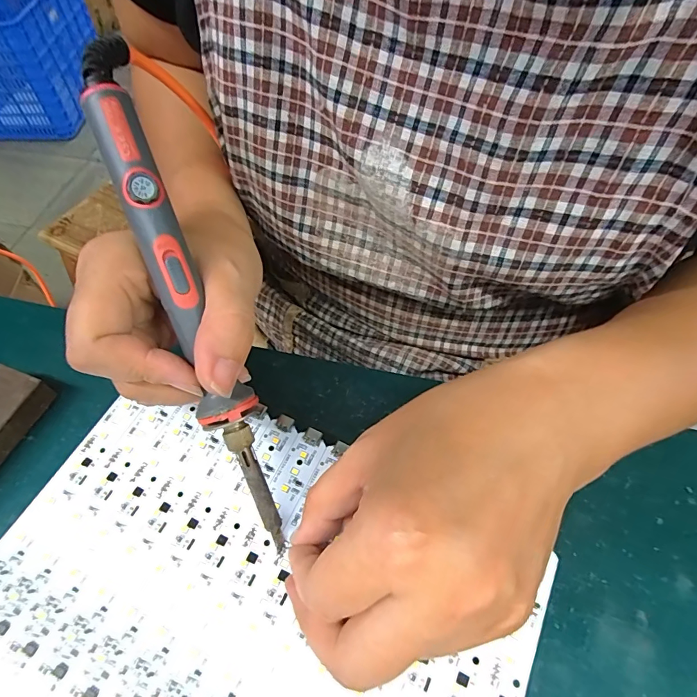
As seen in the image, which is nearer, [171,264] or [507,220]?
[171,264]

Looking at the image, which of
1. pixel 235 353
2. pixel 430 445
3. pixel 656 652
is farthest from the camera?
pixel 656 652

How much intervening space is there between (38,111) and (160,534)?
7.319 ft

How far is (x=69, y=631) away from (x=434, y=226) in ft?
0.80

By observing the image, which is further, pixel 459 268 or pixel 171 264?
pixel 459 268

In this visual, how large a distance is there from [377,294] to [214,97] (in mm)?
138

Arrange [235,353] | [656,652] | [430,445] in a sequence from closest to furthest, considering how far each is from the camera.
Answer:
[430,445]
[235,353]
[656,652]

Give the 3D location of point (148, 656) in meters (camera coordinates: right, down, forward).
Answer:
(-0.087, 0.134, 0.155)

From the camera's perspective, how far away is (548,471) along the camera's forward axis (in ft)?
0.47

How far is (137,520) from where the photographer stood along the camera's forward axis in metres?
0.19

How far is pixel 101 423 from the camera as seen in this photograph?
21.4 cm

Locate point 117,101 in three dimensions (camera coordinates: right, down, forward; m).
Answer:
(-0.087, -0.090, 0.156)

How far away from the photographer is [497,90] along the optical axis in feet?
0.54

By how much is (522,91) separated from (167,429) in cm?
21.6

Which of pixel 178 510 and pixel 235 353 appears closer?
pixel 235 353

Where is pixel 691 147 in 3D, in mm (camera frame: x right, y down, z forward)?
(114, -65, 156)

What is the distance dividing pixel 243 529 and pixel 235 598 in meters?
0.03

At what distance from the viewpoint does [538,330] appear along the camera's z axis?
0.27 m

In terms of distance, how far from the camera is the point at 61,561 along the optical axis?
174 millimetres

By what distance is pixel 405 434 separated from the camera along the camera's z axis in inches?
5.71

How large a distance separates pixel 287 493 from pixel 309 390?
0.07m

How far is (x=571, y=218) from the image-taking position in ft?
0.59

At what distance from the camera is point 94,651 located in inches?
6.09
